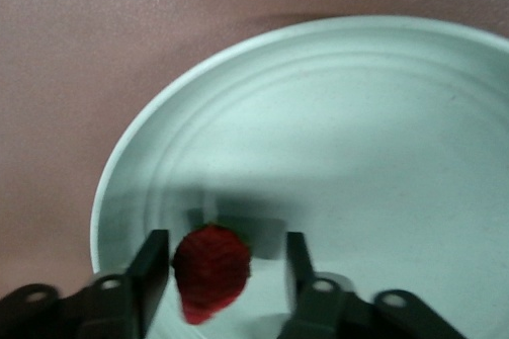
If this photo were mirrored left to right, would the part of the pale mint-green plate at x=402, y=140 end up on the right half? no
Assuming grippers parked at each side edge of the image and the closer one picks things up, will the right gripper pick up the pale mint-green plate at x=402, y=140? yes
